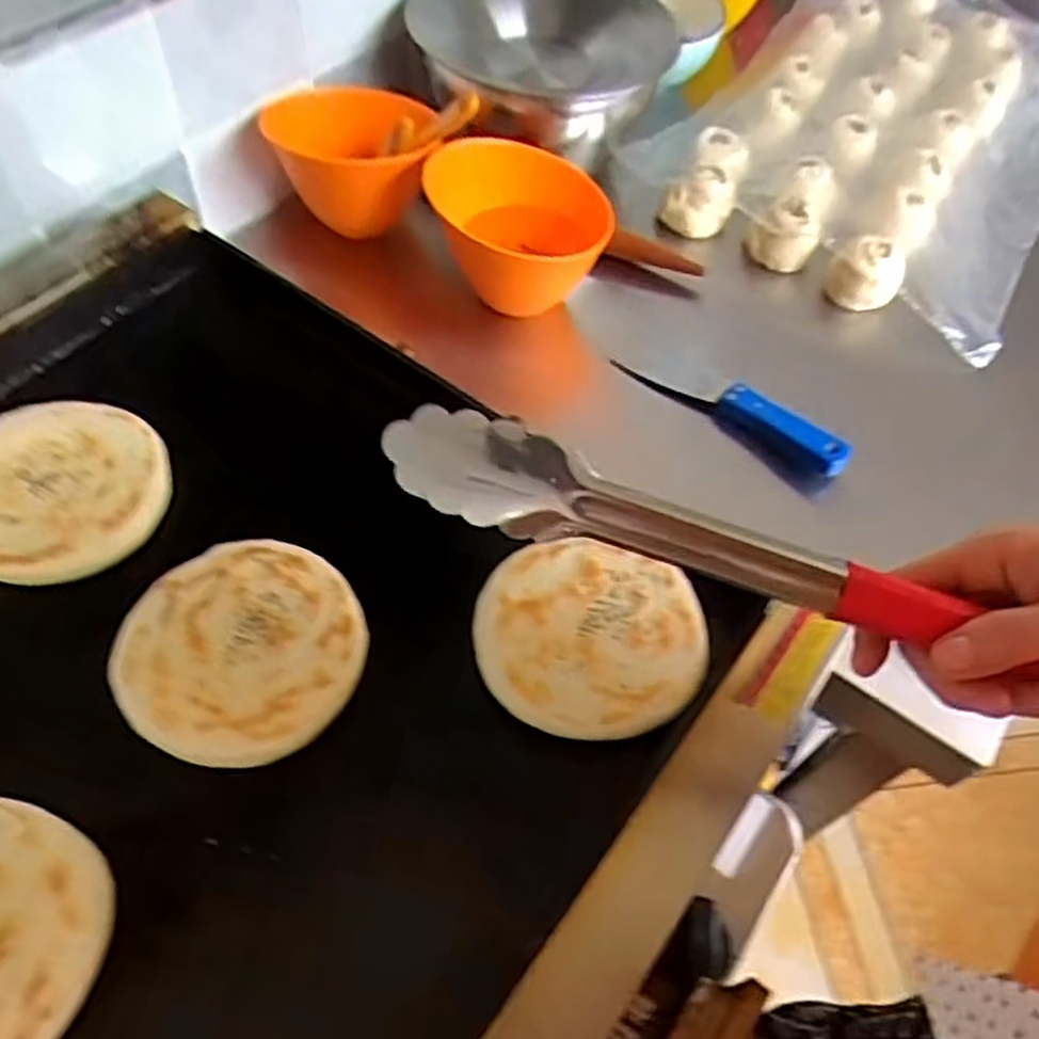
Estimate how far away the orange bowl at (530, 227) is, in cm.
76.6
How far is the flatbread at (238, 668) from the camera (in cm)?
45.7
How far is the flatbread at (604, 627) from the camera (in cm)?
47.7
